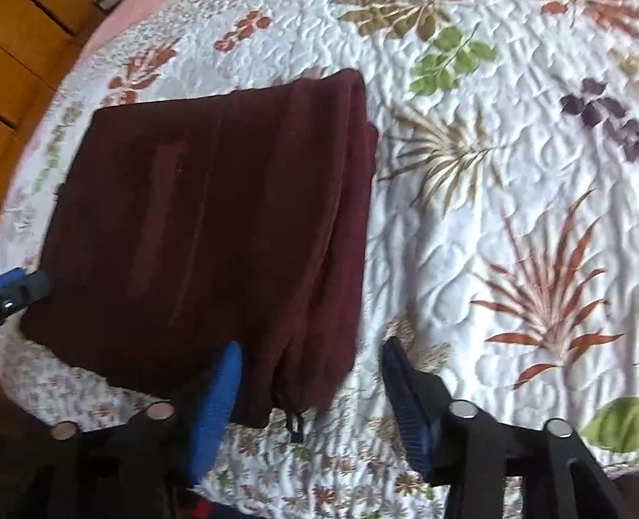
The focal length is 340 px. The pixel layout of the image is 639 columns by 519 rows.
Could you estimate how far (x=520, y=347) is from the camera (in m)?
0.149

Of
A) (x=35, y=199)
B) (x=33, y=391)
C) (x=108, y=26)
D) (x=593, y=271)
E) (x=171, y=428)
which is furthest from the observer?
(x=108, y=26)

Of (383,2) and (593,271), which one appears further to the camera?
(383,2)

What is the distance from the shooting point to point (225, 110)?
0.203 metres

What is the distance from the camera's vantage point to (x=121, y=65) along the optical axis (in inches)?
17.63

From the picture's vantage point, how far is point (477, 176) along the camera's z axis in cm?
18.8

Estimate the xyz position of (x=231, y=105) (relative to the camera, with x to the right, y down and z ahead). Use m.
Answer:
(-0.058, -0.102, 0.203)

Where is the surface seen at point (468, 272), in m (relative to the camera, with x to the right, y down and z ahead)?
(0.081, 0.007, 0.172)

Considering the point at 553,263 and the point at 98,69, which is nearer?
the point at 553,263

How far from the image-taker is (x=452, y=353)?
6.30 inches

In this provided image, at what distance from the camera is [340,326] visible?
0.562 feet

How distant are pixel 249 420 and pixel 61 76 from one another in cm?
223.5

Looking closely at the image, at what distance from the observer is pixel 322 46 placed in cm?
27.5

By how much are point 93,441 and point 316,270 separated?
0.389 ft

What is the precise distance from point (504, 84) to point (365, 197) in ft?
0.482

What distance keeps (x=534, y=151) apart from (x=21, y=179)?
0.822m

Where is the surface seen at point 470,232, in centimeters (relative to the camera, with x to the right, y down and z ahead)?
(8.5, -1.5, 17.9)

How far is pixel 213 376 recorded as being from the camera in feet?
0.309

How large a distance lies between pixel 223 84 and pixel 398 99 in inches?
7.23

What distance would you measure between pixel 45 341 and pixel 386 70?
0.336 m

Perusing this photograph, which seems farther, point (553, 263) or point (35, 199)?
point (35, 199)

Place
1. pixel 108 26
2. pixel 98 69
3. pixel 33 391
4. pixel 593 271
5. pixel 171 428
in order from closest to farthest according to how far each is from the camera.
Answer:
pixel 171 428 → pixel 593 271 → pixel 33 391 → pixel 98 69 → pixel 108 26

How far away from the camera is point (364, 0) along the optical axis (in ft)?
0.930
